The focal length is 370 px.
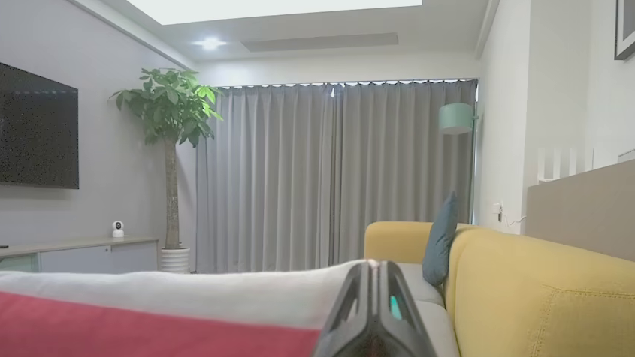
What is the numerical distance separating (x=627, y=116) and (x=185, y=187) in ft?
12.63

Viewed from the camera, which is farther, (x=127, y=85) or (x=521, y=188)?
(x=127, y=85)

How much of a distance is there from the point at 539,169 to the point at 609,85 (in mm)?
430

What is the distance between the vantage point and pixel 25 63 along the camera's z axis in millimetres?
2777

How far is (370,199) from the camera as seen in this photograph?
391.3cm

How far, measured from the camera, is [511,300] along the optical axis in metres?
0.57

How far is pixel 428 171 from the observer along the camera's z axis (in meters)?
3.79

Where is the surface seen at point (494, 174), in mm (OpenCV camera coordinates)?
(1217, -40, 2451)

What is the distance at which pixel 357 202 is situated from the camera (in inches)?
155.21

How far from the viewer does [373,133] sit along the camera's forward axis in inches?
156.70

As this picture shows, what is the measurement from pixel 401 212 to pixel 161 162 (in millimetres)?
2423

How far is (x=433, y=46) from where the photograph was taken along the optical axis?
12.405ft

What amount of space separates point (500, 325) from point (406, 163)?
3350 mm

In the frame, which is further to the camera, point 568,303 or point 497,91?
point 497,91

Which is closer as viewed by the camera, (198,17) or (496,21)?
(496,21)

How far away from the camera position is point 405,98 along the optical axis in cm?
393.7

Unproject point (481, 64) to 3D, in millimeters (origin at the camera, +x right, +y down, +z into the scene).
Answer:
(1596, -1112, 3645)
